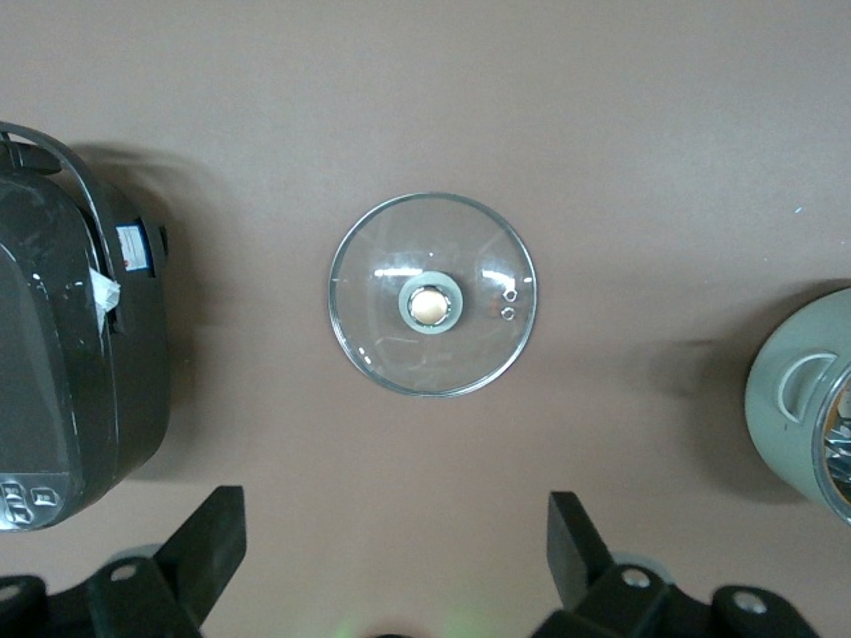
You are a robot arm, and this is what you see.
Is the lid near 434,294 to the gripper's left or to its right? right
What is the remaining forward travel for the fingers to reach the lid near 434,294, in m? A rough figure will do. 0.38
